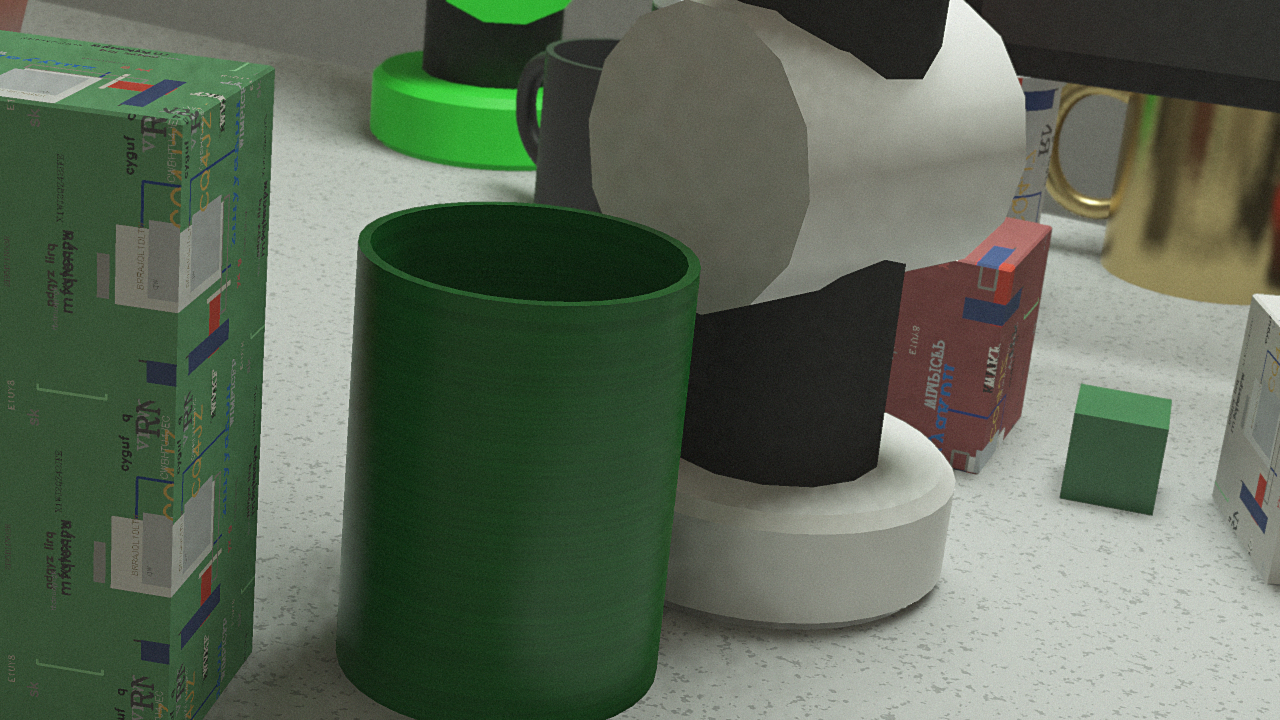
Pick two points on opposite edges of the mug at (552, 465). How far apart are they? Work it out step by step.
Actual size ~ 8.2 cm
Edges: (346, 454), (677, 472)
Apparent size = sqrt((677 - 346)**2 + (472 - 454)**2) = 331 px
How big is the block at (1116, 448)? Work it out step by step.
Actual size ~ 4.0 cm
Edges: (1106, 506), (1126, 392)
Apparent size = sqrt((1126 - 1106)**2 + (506 - 392)**2) = 116 px
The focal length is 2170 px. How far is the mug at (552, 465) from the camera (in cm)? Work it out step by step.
Distance = focal length * actual size / apparent size = 2170 * 8.2 / 331 = 53.8 cm
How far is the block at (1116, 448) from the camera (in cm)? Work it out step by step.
Distance = focal length * actual size / apparent size = 2170 * 4.0 / 116 = 74.8 cm
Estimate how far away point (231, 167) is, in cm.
48.6
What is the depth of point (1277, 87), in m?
0.79
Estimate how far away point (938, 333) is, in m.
0.71
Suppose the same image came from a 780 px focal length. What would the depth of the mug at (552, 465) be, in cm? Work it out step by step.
Distance = focal length * actual size / apparent size = 780 * 8.2 / 331 = 19.3 cm
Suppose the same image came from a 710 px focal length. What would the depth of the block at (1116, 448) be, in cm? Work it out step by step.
Distance = focal length * actual size / apparent size = 710 * 4.0 / 116 = 24.5 cm
